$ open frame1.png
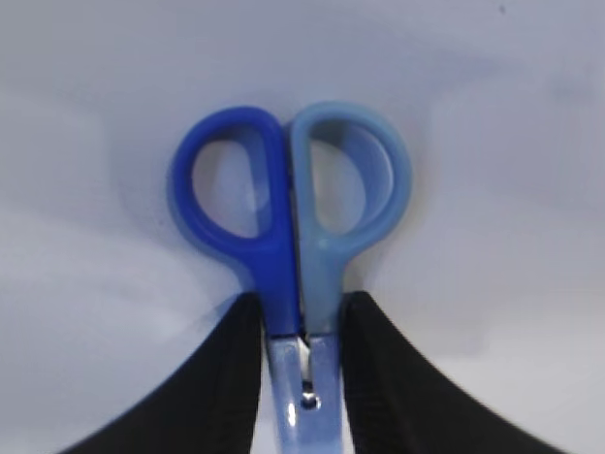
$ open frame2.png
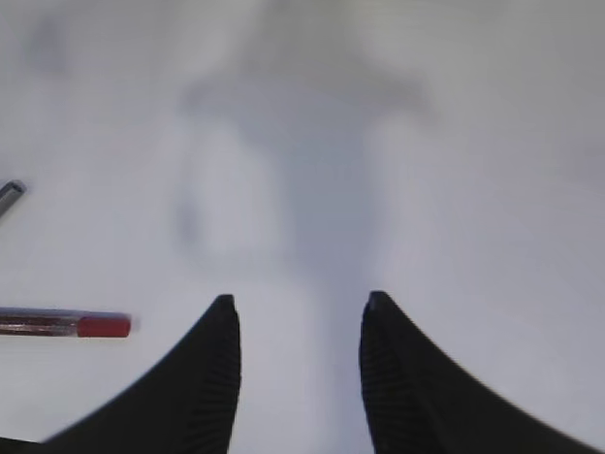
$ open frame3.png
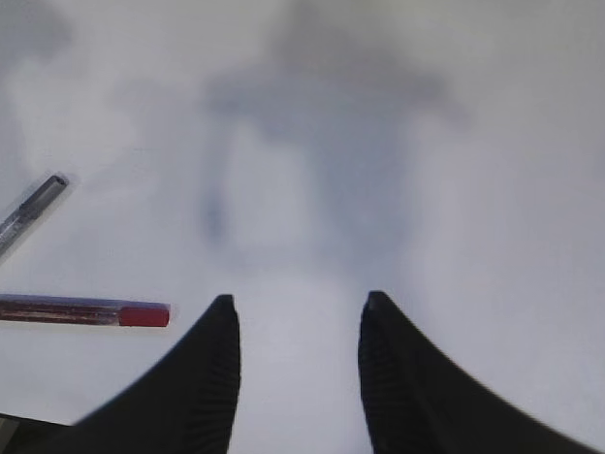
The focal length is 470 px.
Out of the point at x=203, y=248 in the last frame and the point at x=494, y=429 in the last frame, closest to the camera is the point at x=494, y=429 in the last frame.
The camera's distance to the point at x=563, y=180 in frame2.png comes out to 36.4 cm.
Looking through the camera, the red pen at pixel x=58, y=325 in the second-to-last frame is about 33.5 cm away.
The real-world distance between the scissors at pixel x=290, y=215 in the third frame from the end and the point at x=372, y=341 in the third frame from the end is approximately 3.3 cm.
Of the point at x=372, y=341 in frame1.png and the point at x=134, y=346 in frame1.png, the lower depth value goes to the point at x=372, y=341 in frame1.png.
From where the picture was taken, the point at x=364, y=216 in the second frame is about 35.6 cm away.
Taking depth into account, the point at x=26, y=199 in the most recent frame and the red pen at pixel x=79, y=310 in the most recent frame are 9.0 cm apart.
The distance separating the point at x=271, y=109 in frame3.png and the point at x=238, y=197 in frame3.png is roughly 7.0 cm.
